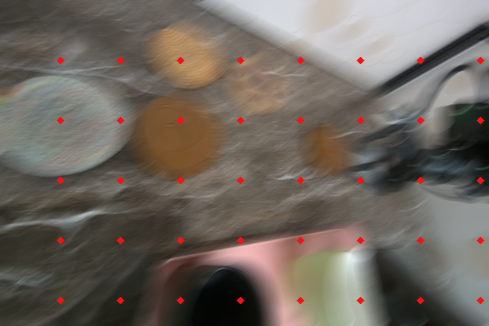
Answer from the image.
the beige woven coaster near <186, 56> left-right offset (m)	left: 0.117
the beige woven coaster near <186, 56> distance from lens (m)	0.347
